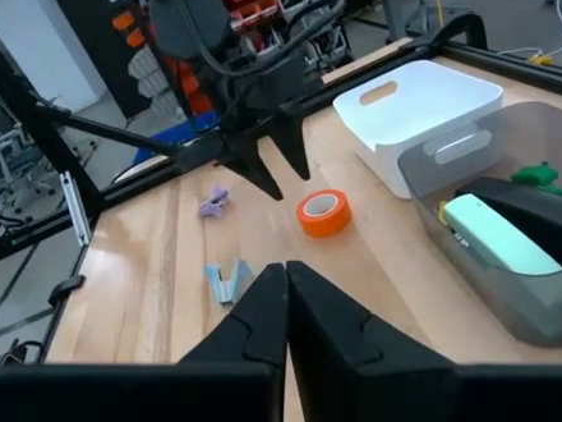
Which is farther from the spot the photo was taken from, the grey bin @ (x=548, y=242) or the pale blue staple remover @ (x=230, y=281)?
The pale blue staple remover
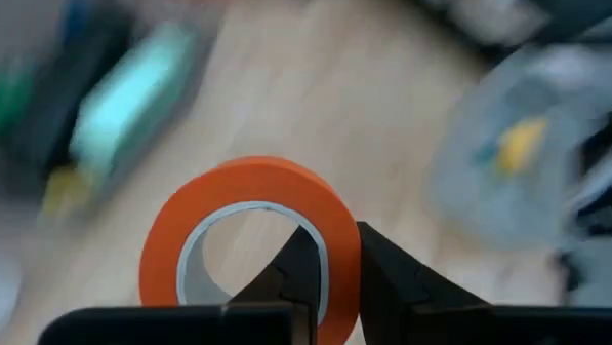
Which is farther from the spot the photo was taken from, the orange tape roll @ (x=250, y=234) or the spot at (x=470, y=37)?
The spot at (x=470, y=37)
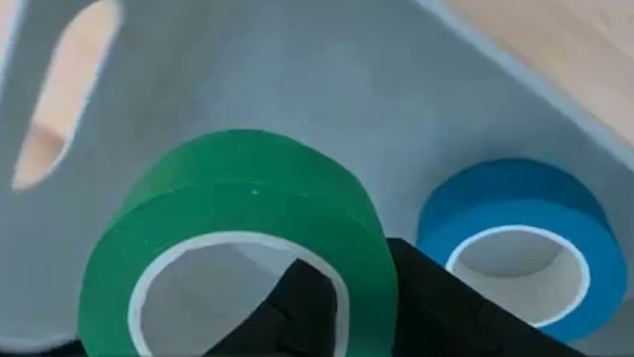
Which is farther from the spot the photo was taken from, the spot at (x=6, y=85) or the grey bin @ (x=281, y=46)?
The grey bin @ (x=281, y=46)
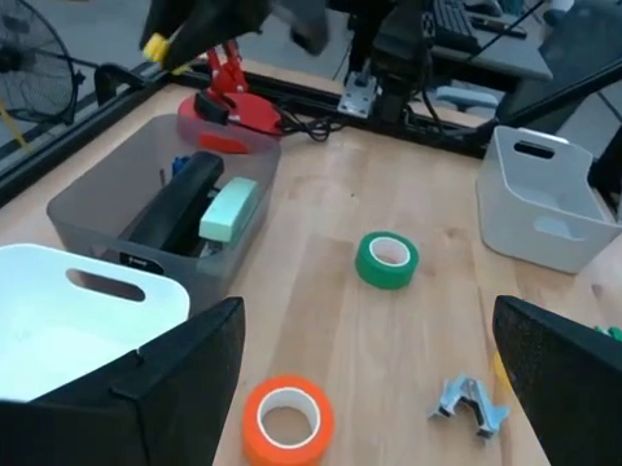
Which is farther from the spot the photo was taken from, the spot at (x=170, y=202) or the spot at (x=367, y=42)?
The spot at (x=367, y=42)
